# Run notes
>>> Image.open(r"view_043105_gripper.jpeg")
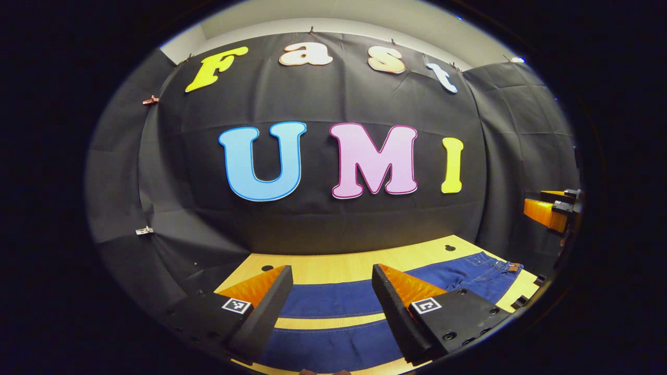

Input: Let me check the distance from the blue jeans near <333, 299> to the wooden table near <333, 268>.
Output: About 203 mm apart.
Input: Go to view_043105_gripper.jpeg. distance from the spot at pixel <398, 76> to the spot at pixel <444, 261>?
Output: 937 mm
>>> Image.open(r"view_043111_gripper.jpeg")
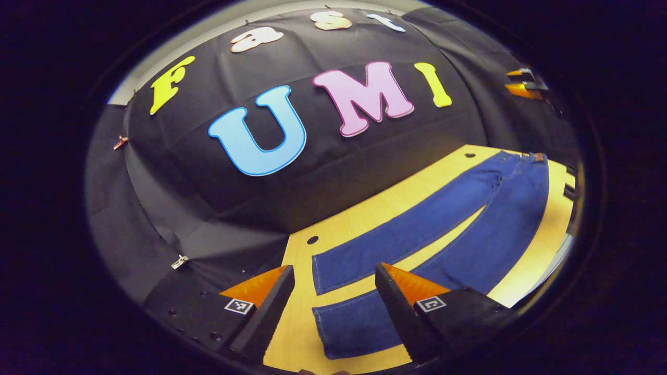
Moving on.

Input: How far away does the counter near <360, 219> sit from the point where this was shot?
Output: Maybe 656 mm.
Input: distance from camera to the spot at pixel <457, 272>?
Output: Approximately 233 mm.
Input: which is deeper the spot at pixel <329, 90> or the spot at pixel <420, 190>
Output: It would be the spot at pixel <420, 190>.
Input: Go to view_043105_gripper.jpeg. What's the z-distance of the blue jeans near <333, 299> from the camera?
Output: Looks like 419 mm.
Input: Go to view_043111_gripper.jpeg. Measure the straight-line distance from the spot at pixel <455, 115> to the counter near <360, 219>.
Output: Close to 788 mm.
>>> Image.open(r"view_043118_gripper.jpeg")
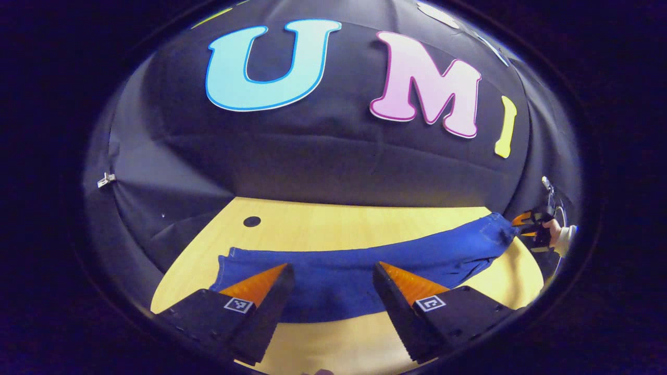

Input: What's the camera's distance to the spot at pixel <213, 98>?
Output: Estimated at 257 mm.
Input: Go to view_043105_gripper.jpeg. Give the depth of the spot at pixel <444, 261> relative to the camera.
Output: 530 mm.
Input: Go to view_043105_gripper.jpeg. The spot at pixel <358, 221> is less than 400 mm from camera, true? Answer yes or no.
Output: No
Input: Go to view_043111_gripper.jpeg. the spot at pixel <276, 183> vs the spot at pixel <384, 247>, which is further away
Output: It's the spot at pixel <276, 183>.
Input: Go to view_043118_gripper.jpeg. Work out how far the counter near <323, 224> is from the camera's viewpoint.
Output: Roughly 462 mm.
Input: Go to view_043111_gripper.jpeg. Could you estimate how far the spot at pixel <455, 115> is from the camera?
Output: Around 611 mm.
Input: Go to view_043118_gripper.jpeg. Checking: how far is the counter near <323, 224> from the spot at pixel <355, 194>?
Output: It comes to 142 mm.
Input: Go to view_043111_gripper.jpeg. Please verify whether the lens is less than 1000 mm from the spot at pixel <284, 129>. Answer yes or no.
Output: Yes
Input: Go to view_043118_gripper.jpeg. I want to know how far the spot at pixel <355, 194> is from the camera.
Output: Estimated at 507 mm.
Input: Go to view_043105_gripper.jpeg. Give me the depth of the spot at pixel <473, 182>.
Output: Roughly 653 mm from the viewpoint.
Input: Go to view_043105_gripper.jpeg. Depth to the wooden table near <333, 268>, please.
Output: Close to 621 mm.
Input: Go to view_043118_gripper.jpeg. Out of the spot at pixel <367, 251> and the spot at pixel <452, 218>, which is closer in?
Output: Pretty sure it's the spot at pixel <367, 251>.
